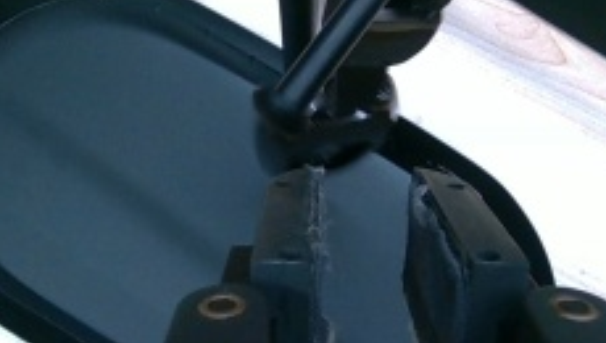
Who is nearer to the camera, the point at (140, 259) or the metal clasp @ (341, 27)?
The metal clasp @ (341, 27) is closer to the camera.
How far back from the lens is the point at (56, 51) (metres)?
0.271 metres, roughly.
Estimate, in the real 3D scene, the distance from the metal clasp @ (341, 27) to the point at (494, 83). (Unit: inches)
Around 8.3 inches, point to point.
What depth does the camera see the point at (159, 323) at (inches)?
Close to 9.9 inches.
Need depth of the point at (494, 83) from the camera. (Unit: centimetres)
Depth: 27.5 centimetres.
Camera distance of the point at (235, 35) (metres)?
Looks like 0.269 metres.
